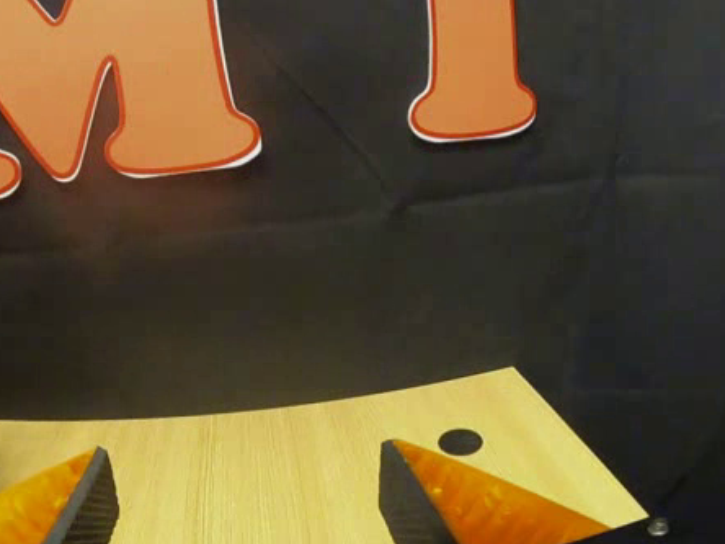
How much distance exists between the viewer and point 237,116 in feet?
1.56

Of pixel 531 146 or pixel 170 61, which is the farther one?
pixel 531 146

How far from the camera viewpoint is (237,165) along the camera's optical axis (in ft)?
1.65

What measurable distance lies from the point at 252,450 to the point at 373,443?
0.502 ft

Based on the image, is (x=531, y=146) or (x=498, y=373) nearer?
(x=531, y=146)

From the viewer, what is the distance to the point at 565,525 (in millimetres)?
100

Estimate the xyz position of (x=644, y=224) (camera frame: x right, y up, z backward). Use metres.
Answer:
(0.417, 0.066, -0.689)

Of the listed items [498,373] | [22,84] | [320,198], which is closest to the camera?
[22,84]

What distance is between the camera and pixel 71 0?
14.60 inches

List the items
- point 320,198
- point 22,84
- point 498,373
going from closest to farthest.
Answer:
point 22,84
point 320,198
point 498,373

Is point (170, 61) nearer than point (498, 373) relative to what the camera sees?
Yes

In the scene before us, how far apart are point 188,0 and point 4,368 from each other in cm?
55.1

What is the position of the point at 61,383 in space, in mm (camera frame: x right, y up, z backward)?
(-378, -173, -586)

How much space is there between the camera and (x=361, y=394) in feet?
2.33

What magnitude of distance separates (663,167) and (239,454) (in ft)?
2.36

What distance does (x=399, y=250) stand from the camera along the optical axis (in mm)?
604

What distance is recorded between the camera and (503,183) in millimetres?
596

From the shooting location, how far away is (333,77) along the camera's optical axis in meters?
0.49

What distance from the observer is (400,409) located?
2.306 ft

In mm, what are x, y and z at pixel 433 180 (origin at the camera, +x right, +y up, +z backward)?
(81, 111, -571)

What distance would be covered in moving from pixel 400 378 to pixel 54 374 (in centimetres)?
45.8

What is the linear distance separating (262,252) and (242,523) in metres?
0.35

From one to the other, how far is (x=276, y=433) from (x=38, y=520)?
0.59 meters
